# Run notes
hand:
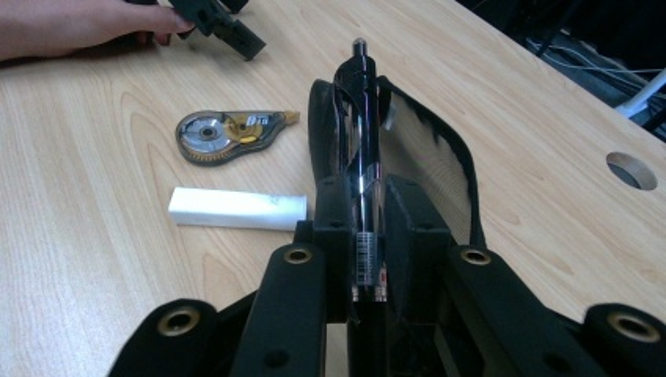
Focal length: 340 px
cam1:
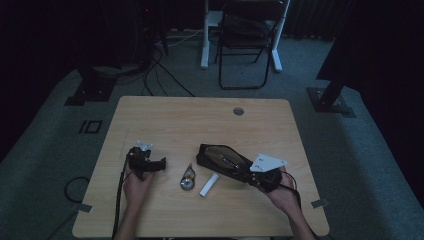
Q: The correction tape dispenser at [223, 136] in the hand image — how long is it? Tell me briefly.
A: It's about 0.074 m long.
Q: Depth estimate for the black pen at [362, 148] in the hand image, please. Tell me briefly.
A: About 0.122 m.
